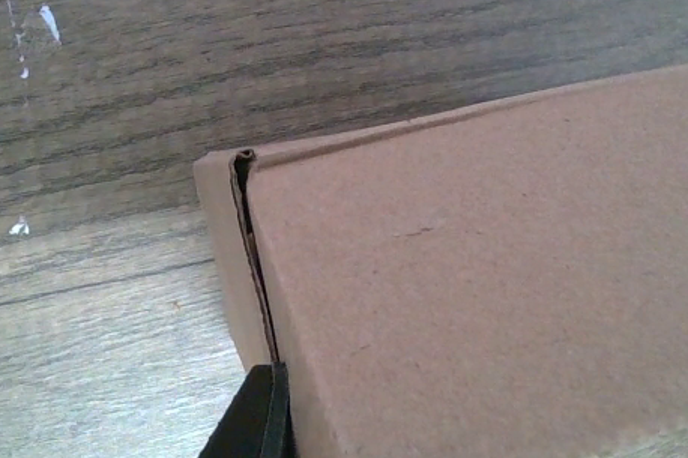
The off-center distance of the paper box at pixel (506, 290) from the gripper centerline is 26 mm right.
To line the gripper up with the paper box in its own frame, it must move 29 mm up.
